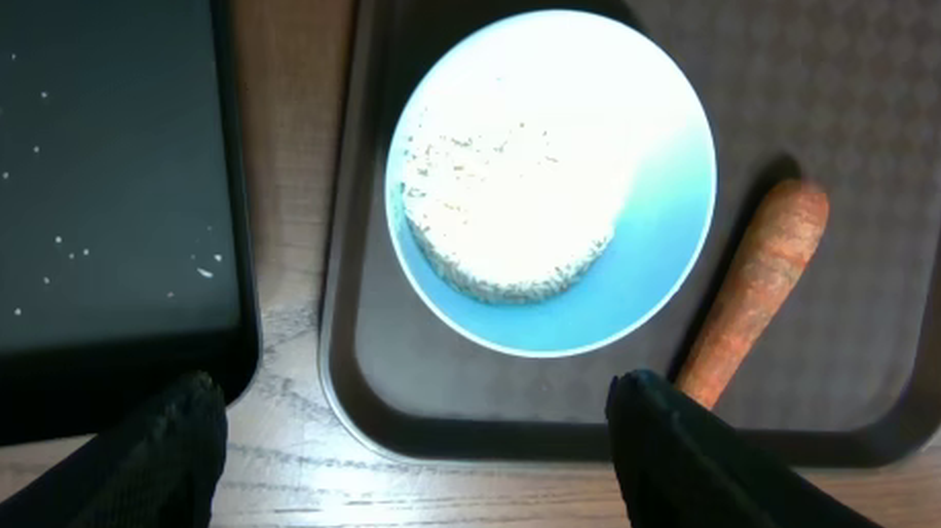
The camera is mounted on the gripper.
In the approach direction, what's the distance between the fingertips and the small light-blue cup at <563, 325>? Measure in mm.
136
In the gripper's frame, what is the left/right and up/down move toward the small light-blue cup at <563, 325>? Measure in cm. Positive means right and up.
(6.0, -9.7)
